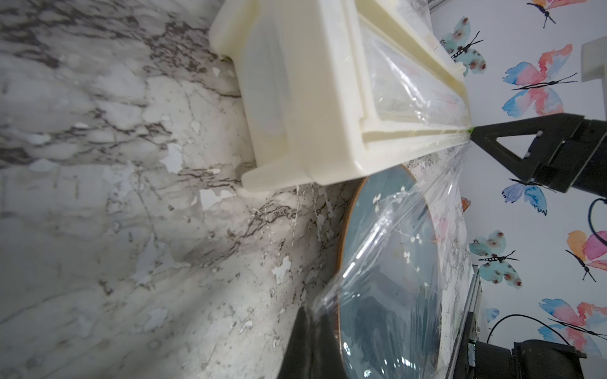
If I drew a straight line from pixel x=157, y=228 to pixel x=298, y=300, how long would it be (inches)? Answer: 3.7 in.
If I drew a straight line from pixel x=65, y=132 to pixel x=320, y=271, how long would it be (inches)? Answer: 5.9 in.
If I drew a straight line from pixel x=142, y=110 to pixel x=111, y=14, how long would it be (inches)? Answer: 1.5 in.
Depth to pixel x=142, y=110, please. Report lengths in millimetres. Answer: 96 mm.
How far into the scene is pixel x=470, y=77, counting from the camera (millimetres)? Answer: 587 mm.
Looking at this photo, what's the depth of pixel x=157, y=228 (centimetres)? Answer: 9.4 cm.
